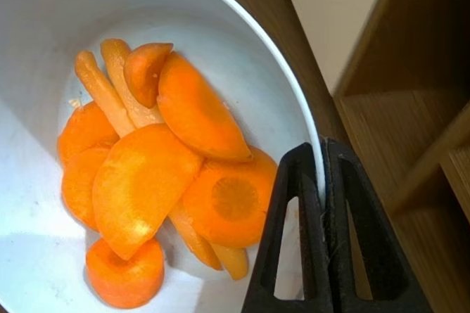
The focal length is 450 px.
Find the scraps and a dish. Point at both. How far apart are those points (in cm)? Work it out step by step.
Scraps: at (161, 174), depth ≈ 15.4 cm
Dish: at (5, 151), depth ≈ 15.8 cm
Difference in the image plane ≈ 5.7 cm
Depth difference = 15.8 − 15.4 = 0.4 cm
Straight-line distance = √(difference in the image plane² + depth difference²) = √(5.7² + 0.4²) = 5.7 cm
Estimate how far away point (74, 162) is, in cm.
16.5
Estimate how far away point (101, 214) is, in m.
0.153
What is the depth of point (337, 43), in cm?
64.6
